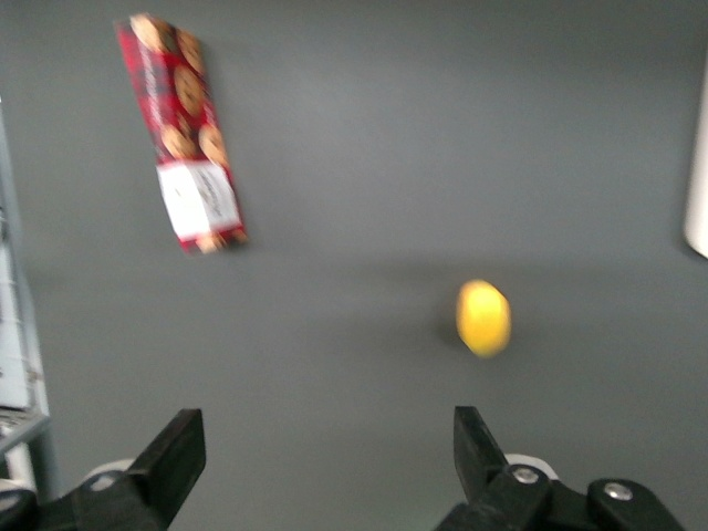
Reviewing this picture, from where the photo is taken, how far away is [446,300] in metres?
0.557

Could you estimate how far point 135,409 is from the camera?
0.614m

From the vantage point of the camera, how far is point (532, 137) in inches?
20.11

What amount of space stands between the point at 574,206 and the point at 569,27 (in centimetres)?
20.3

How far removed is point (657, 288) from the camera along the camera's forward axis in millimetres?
538

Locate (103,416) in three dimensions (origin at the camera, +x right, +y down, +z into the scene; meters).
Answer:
(-0.369, 0.211, 0.620)

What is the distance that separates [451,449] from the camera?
1.959ft

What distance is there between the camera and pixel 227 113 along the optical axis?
0.519 meters

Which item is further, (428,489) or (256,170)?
(428,489)

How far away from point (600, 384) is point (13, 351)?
812 millimetres

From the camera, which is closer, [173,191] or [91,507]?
[91,507]

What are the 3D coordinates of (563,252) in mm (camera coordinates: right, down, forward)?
(259, -23, 537)

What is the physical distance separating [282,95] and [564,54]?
33.1 centimetres

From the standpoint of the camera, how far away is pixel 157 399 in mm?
608

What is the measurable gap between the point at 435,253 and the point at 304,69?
274mm

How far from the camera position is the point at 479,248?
0.541 metres

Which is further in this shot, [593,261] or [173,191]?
[593,261]

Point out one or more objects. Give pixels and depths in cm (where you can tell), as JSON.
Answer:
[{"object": "red cookie box", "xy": [180, 132], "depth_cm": 46.3}, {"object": "tray", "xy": [699, 166]}]
